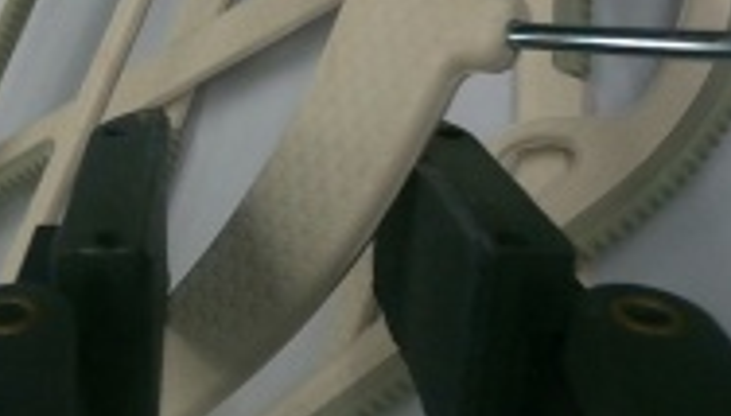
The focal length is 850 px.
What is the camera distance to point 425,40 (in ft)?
0.28

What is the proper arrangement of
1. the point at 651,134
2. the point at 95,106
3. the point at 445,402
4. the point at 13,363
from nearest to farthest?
1. the point at 13,363
2. the point at 445,402
3. the point at 651,134
4. the point at 95,106

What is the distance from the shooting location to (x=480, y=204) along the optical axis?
83 millimetres

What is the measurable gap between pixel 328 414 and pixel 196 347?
0.06 m

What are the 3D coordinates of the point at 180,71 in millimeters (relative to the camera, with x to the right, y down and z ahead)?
(-40, -29, 177)

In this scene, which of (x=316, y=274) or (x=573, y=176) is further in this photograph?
(x=573, y=176)

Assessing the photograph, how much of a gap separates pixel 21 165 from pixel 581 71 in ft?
0.41

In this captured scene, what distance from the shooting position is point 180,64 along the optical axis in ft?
0.58

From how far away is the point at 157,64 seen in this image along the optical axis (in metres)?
0.18

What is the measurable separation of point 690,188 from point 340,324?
2.42 inches

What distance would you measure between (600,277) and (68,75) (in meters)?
0.13

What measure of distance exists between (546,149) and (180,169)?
74mm

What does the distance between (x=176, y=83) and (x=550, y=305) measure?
0.12m

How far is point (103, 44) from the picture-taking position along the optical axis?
0.628 ft

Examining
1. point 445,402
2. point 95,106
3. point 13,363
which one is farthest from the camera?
point 95,106

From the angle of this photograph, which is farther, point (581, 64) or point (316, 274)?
point (581, 64)

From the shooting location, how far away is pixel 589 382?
0.235ft

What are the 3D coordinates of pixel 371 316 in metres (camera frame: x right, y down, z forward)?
(0.000, 0.019, 0.155)

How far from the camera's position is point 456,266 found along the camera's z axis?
8.1cm

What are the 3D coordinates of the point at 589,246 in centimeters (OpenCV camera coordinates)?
(3.4, 0.6, 14.1)

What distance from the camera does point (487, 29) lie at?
0.09 meters

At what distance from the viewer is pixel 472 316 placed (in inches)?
3.06

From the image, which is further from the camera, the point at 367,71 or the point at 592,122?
the point at 592,122
